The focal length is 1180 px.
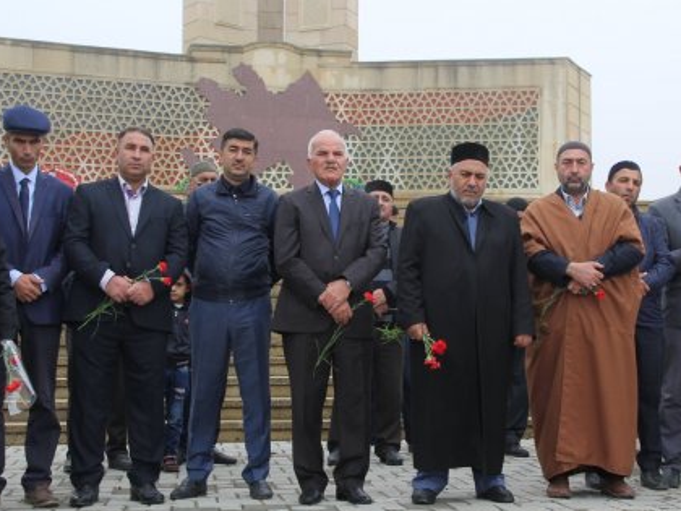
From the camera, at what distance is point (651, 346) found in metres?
6.70

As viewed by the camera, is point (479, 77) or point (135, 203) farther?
point (479, 77)

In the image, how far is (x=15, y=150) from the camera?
19.4 feet

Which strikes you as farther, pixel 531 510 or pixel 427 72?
pixel 427 72

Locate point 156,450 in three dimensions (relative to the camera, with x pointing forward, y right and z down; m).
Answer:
(5.86, -0.90, 0.96)

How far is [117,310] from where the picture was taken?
5815 mm

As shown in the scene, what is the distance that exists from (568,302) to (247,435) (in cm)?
178

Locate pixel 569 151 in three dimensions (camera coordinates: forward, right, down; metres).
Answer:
(6.24, 1.22, -0.55)

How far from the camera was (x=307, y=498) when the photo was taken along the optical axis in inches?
223

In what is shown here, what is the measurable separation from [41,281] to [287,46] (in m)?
12.3

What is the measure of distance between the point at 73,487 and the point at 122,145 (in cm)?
170

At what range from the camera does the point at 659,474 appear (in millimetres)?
6457

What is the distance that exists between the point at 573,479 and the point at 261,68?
11536 millimetres

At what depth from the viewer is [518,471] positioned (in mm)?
7235

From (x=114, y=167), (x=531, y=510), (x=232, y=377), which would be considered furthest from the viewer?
(x=114, y=167)

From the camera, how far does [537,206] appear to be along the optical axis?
6.34 meters

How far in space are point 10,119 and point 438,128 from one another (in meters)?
12.3

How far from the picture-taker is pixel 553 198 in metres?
6.32

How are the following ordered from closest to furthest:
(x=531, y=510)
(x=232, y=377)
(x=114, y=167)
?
(x=531, y=510)
(x=232, y=377)
(x=114, y=167)

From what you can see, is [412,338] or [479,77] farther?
[479,77]

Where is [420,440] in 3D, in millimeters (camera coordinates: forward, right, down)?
(5781, 393, 904)

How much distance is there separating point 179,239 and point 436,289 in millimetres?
1325

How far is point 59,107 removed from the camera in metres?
16.8
